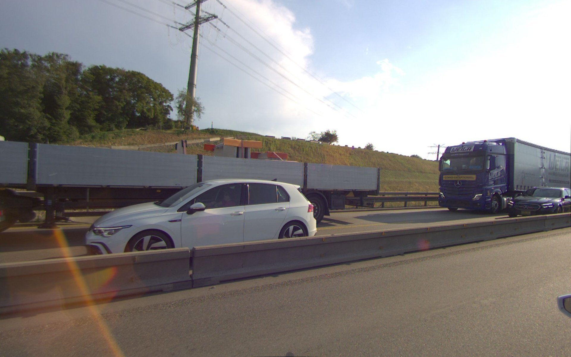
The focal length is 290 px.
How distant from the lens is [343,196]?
41.2 feet

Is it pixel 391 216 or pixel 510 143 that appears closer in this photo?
pixel 391 216

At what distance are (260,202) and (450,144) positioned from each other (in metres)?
15.0

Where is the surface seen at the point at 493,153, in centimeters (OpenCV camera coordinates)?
(1092, -138, 1555)

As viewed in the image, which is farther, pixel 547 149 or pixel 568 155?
pixel 568 155

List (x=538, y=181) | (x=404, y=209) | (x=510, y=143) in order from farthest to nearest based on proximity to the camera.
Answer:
1. (x=538, y=181)
2. (x=510, y=143)
3. (x=404, y=209)

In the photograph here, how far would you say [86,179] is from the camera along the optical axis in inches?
252

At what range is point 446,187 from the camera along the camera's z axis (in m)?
16.3

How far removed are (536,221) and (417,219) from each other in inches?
147

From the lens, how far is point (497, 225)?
28.3 ft

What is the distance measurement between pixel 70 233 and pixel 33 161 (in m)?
1.92

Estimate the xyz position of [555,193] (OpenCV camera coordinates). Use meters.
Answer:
(12.97, 0.58, 14.16)

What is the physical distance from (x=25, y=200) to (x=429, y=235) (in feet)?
30.3

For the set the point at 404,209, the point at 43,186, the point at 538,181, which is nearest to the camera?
the point at 43,186

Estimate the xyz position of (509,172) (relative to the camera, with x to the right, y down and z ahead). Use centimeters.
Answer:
(1244, -42, 1643)

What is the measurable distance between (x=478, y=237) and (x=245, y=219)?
21.2 feet

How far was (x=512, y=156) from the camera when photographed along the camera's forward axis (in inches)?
659

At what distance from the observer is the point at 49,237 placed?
6662 millimetres

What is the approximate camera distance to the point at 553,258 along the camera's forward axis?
5.90m

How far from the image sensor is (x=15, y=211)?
658cm

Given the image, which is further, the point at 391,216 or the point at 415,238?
the point at 391,216

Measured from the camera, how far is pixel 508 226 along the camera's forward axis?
9008 millimetres

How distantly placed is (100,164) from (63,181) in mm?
757
